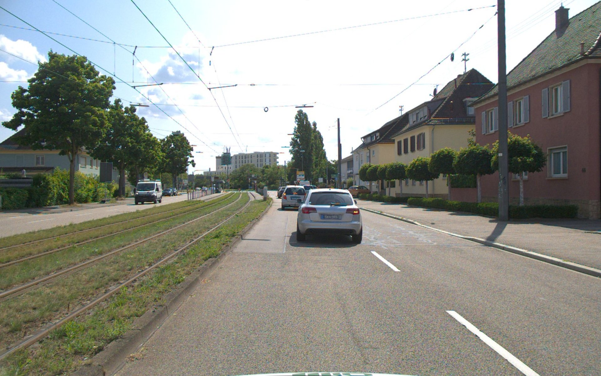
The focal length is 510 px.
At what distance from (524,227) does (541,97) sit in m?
10.5

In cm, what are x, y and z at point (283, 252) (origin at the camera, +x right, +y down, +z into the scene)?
(-52, 149, 1173)

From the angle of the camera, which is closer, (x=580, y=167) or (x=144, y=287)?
(x=144, y=287)

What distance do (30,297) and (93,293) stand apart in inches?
32.6

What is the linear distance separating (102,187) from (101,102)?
1545 centimetres

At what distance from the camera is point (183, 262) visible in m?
10.2

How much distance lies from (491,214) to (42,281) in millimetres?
20642

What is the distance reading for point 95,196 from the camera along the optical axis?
2186 inches

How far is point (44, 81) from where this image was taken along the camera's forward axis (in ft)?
128

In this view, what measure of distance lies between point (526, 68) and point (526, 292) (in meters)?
26.2

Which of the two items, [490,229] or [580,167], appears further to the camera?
[580,167]

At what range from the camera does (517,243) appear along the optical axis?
13.4 meters

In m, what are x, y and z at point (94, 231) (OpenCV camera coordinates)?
(-7.36, 1.54, 17.60)

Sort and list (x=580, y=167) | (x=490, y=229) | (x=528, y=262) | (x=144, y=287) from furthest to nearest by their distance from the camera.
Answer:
(x=580, y=167) > (x=490, y=229) > (x=528, y=262) > (x=144, y=287)

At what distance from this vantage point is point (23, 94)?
135ft

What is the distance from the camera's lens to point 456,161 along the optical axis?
28.4m

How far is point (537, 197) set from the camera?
26559 millimetres

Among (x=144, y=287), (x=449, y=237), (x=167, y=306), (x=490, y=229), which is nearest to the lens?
(x=167, y=306)

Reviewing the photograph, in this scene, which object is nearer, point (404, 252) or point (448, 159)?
point (404, 252)

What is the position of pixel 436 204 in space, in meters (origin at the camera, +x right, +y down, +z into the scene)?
(8.38, 1.17, 32.36)

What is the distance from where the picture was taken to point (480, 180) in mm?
33973

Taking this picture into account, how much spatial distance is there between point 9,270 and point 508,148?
1955cm

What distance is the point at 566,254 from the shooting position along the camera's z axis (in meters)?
11.2
